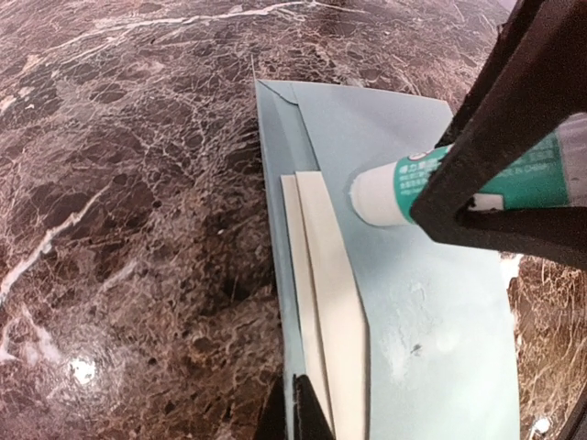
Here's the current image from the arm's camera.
Would it be accurate to say the envelope located at [443, 373] is farther from the camera than the green-and-white glue stick located at [547, 178]? yes
A caption banner slides in from one edge of the photo. From which edge, top or bottom, must it come to cover the envelope located at [443, 373] before the green-and-white glue stick located at [547, 178]? bottom
Relative to the green-and-white glue stick located at [547, 178], which way, left or right in the camera view, is the gripper's sideways misalignment? left
If this photo were printed and then turned round through a half circle, which side would the green-and-white glue stick located at [547, 178] be on, right or left? left
To get closer to the envelope located at [443, 373], which way should the gripper slide sideways in the camera's view, left or right? right
